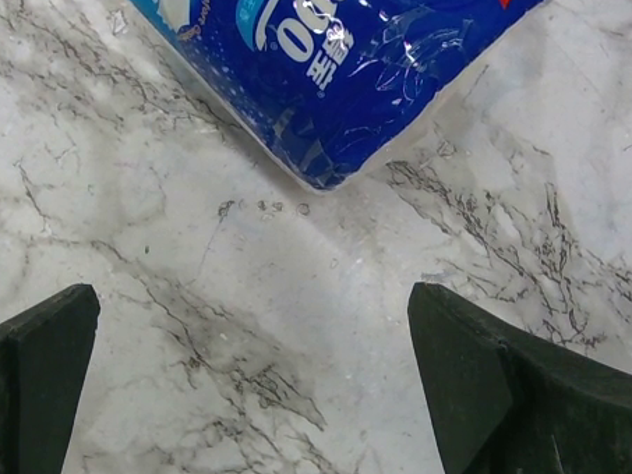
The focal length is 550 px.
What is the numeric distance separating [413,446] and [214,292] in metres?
0.117

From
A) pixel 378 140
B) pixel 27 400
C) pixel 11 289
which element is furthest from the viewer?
pixel 11 289

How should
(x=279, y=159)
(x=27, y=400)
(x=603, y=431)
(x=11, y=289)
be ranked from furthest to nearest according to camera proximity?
(x=11, y=289) → (x=279, y=159) → (x=27, y=400) → (x=603, y=431)

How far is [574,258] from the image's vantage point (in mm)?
266

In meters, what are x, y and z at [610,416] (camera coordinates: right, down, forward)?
(0.034, 0.021, 0.066)

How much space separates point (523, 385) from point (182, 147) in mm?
197

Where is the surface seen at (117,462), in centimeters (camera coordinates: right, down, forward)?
(-9.1, 10.3, 24.7)

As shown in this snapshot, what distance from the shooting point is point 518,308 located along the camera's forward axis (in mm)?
264

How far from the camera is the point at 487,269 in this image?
0.262 meters

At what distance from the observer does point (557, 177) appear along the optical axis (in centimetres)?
26.5

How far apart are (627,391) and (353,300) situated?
7.08 inches

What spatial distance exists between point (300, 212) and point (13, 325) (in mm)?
159

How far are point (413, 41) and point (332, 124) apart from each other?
33 millimetres

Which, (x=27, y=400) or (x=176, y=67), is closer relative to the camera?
(x=27, y=400)

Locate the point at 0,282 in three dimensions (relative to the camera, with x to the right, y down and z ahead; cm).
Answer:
(-14.4, 2.1, 24.1)

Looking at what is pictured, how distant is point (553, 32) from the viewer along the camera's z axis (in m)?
0.264

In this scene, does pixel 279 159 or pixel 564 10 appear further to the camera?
pixel 564 10

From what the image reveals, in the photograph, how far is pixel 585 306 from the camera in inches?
10.51

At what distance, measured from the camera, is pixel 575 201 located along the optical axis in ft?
0.872

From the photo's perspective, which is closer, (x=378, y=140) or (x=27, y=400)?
(x=27, y=400)

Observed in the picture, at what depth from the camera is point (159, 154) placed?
247 millimetres

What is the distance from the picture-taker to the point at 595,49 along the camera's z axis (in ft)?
0.873

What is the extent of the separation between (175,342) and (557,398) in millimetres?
199
